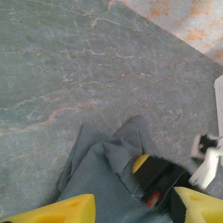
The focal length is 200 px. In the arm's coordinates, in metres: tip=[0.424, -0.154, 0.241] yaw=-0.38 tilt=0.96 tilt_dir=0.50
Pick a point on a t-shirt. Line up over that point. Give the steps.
T-shirt: at (104, 200)
Going straight down, the gripper lands at: (18, 181)
Offset right in the image ≈ 0.127 m
Offset up in the image ≈ -0.033 m
Image right, in the arm's axes = (cos(yaw), sin(yaw)) = (cos(-0.38), sin(-0.38)) = (0.929, -0.371)
Image up, in the arm's axes = (-sin(yaw), cos(yaw)) = (0.371, 0.929)
Move = offset right × image right + offset up × image up = 0.127 × (0.929, -0.371) + (-0.033) × (0.371, 0.929) = (0.106, -0.078) m
New position = tip + move = (0.424, -0.154) + (0.106, -0.078) = (0.530, -0.232) m
Distance to move = √(0.106² + (-0.078)²) = 0.132 m
Lined up before moving (within 0.02 m)? 0.132 ≥ 0.02, so no
